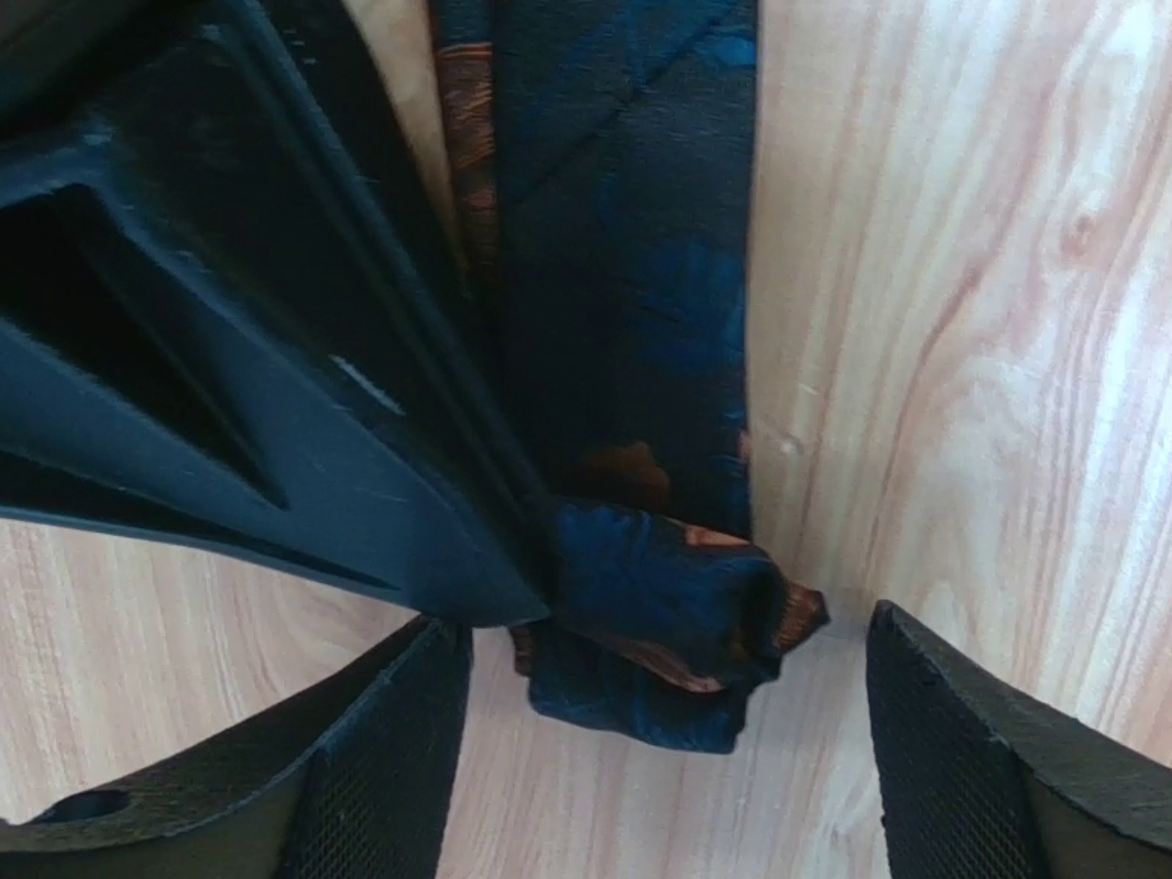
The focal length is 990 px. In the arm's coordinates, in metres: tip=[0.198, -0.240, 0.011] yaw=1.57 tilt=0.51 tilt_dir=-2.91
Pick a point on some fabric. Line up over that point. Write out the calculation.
Fabric: pixel (594, 34)
Where the gripper would land: (667, 623)
Gap right in the picture: about -0.010 m
Gap up in the picture: about 0.081 m
Picture right, in the arm's axes = (cos(yaw), sin(yaw)) = (cos(1.57), sin(1.57)) = (0.001, 1.000)
Picture up, in the arm's axes = (-sin(yaw), cos(yaw)) = (-1.000, 0.001)
Move = gap right * picture right + gap up * picture up = -0.010 * (0.001, 1.000) + 0.081 * (-1.000, 0.001) = (-0.081, -0.010) m
New position = tip + move = (0.198, -0.240) + (-0.081, -0.010) = (0.117, -0.250) m
Length of the move = sqrt((-0.081)^2 + (-0.010)^2) = 0.082 m
Lined up before moving (within 0.02 m)? 0.082 >= 0.02, so no
